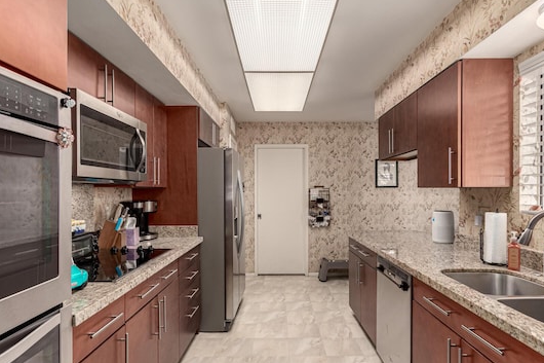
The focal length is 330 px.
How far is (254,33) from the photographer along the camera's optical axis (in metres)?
2.31

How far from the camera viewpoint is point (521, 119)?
197cm

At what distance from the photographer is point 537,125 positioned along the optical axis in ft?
6.26

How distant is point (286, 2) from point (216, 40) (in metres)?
0.76

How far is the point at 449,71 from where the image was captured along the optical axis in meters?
2.14

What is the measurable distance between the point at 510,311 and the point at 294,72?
249 cm

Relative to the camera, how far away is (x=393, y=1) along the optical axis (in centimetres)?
197

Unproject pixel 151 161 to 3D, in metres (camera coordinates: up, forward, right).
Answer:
(0.16, 2.80, -1.02)

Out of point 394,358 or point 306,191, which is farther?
point 306,191

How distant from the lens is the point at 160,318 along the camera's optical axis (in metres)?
2.01

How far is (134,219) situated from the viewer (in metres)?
2.49

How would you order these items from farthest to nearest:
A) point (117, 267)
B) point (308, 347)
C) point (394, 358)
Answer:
point (308, 347) → point (394, 358) → point (117, 267)

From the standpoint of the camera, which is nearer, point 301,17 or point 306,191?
point 301,17

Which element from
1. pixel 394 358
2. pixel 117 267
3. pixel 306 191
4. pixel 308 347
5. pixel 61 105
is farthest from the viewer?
pixel 306 191

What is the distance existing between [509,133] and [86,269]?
262 cm

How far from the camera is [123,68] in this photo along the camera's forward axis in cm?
223

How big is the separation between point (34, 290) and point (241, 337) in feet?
7.60

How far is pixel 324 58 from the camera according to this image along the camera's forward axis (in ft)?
9.15

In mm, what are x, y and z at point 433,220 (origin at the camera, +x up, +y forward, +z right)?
(-331, 2720, 1363)

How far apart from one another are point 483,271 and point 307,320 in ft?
6.63

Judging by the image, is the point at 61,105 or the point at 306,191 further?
the point at 306,191

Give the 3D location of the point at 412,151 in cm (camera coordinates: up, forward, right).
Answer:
(25, 277, 119)

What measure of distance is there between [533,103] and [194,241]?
2.62 meters
